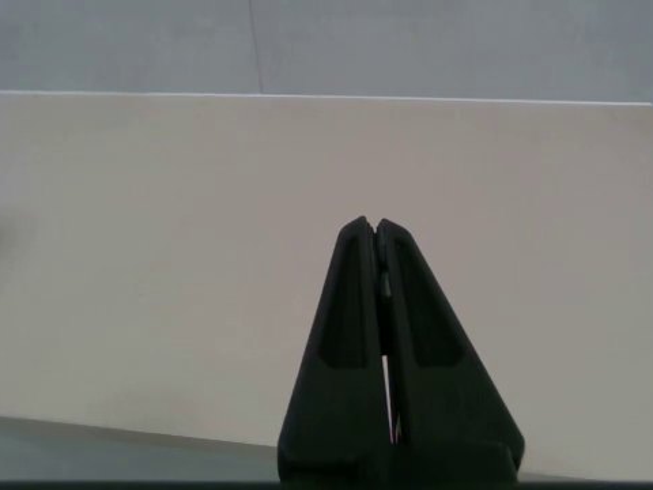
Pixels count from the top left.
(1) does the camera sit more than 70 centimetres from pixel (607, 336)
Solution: No
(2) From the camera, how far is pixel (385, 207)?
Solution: Approx. 46.3 centimetres
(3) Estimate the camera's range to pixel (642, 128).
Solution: Approx. 55.9 centimetres
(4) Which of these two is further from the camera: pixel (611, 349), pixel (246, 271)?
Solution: Pixel (246, 271)
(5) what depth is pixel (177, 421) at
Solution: Approx. 31.4 centimetres
